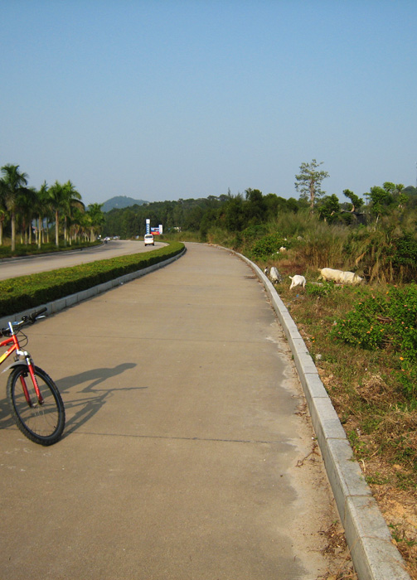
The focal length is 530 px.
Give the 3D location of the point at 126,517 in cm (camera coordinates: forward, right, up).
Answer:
(325, -50, -140)

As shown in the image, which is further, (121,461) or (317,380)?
(317,380)

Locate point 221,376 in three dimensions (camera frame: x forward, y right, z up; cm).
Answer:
(633, 16, -104)

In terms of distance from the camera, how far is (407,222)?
13.8 m

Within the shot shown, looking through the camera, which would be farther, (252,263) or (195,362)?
(252,263)

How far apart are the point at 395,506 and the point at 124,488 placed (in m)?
1.75

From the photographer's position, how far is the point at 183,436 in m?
4.52

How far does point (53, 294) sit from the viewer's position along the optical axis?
1113 cm

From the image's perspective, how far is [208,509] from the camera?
3.35m

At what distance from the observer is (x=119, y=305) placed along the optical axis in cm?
1181

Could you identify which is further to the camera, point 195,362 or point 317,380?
point 195,362

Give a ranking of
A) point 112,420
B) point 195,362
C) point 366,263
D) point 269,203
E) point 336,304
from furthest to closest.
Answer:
point 269,203 → point 366,263 → point 336,304 → point 195,362 → point 112,420

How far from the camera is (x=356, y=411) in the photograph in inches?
180

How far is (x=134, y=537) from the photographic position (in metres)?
3.04

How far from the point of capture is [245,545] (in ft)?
9.80

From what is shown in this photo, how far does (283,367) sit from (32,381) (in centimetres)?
346

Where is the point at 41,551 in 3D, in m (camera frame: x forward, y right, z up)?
(2.92, -0.92, -1.44)

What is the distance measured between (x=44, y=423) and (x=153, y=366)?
2387 mm

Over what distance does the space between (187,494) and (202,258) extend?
2949 centimetres

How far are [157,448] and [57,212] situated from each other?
2412 inches

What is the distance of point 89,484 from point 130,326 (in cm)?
566

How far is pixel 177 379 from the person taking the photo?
243 inches

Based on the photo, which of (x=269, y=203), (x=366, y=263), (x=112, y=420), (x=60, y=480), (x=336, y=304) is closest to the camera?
(x=60, y=480)
